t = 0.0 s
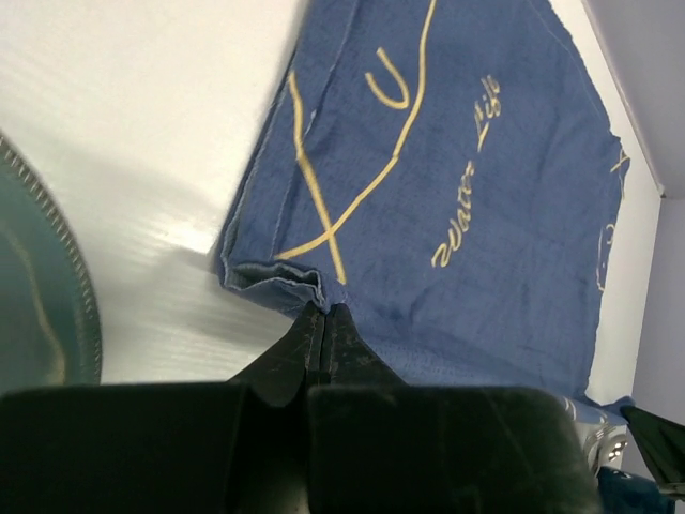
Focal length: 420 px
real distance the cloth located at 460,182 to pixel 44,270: 0.25 meters.
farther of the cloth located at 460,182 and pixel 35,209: The cloth located at 460,182.
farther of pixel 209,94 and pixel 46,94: Pixel 209,94.
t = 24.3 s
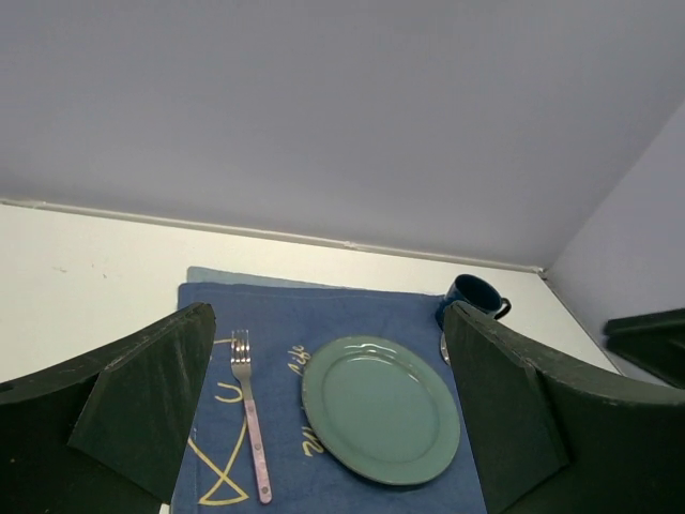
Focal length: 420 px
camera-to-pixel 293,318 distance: 0.62 meters.
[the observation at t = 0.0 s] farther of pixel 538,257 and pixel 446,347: Pixel 538,257.
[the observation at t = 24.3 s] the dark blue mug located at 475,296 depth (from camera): 0.74 meters.
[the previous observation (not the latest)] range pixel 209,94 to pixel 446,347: 0.22 meters.
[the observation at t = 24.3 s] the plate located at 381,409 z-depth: 0.55 meters.
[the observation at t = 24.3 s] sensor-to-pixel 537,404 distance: 0.08 meters.
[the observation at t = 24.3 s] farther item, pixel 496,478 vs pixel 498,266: Pixel 498,266.
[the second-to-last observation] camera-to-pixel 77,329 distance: 0.14 meters.
